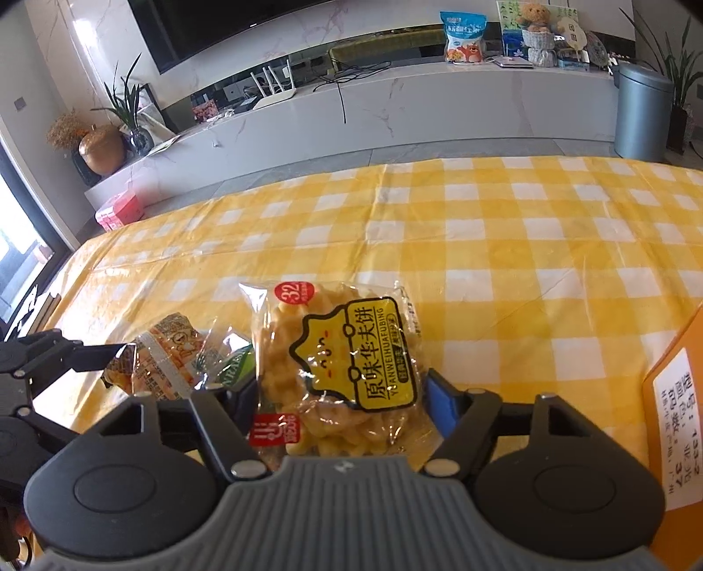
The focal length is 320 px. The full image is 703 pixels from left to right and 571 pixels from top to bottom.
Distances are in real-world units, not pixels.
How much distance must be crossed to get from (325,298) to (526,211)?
7.09 inches

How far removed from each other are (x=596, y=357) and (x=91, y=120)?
2.56 meters

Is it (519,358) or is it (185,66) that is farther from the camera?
(185,66)

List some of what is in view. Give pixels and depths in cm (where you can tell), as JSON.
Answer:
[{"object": "waffle packet", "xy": [338, 369], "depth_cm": 12.2}, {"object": "orange box", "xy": [677, 417]}, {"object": "yellow checked tablecloth", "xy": [483, 229], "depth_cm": 22.5}]

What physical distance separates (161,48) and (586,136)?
6.508 feet

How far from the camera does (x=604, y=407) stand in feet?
0.40

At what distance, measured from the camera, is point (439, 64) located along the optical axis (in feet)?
3.46

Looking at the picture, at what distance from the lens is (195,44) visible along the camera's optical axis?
1.08 m

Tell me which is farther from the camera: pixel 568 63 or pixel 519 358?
pixel 568 63

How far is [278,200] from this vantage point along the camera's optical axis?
0.34m

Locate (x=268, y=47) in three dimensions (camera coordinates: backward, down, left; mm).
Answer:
(-1175, -1154, 357)

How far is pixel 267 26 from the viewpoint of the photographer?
1.08m

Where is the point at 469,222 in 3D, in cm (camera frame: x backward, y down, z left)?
(-23.4, -5.6, -9.3)

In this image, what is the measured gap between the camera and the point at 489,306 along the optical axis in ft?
0.60

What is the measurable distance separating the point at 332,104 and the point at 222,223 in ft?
3.45

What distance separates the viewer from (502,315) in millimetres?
175

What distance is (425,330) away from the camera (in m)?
0.18

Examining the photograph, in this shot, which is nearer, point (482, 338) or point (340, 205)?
point (482, 338)
